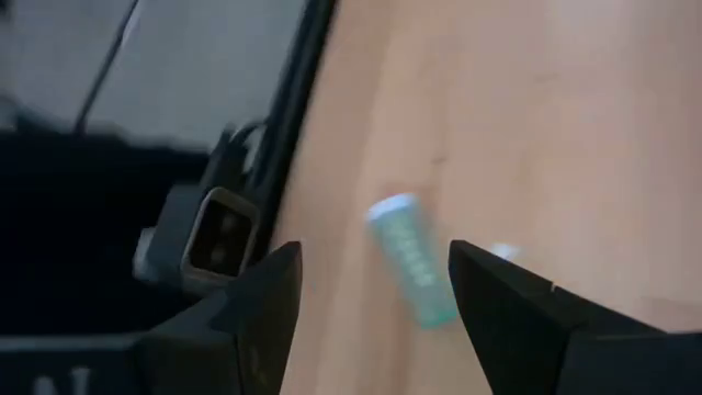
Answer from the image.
Input: I'm curious how wide the teal vial at (x=411, y=263) is. Don't use digits.
Output: Two centimetres.
Input: how long is the thing, the teal vial at (x=411, y=263)
Don't use digits.
Output: Seven centimetres.
Input: At what distance from the camera does the teal vial at (x=411, y=263) appear? Don't use digits.
Output: Eighteen centimetres.
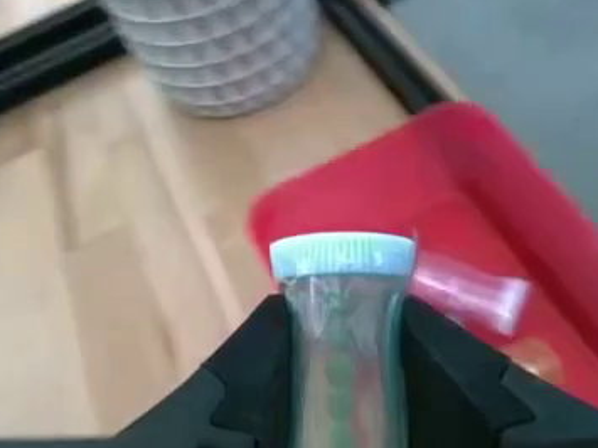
Input: At what distance from the camera does the red bin at (x=549, y=314) appear? Don't use digits.
Output: Twenty-five centimetres.
